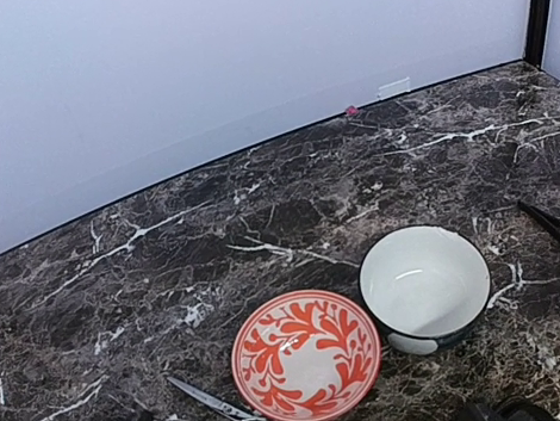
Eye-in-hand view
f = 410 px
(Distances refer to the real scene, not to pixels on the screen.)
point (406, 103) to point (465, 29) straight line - 7.9 in
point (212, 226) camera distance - 19.7 in
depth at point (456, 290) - 12.6 in
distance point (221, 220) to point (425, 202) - 9.8 in
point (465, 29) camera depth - 24.9 in
